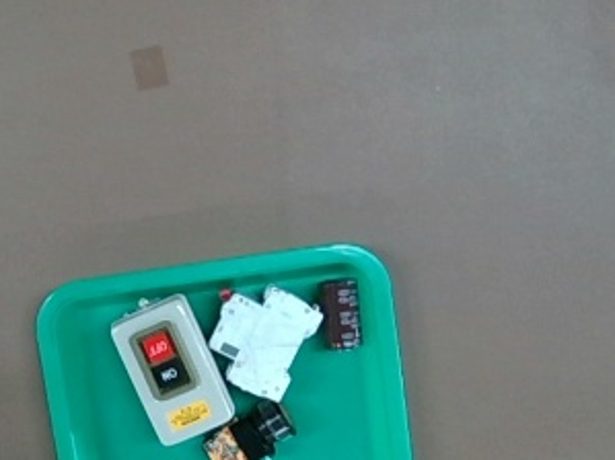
<question>please estimate depth for point (60,424)
Give it in cm. Answer in a sentence.</question>
<answer>In this image, the depth of point (60,424) is roughly 57.6 centimetres.</answer>
<question>Along the viewing direction, how far away is point (581,448)? Give it in cm. Answer in a sentence.</question>
<answer>Point (581,448) appears at a camera distance of 64.3 centimetres.</answer>
<question>Kindly provide the distance between point (437,378) and point (581,448). Give it in cm. Answer in a sentence.</question>
<answer>The distance separating point (437,378) and point (581,448) is roughly 13.0 centimetres.</answer>
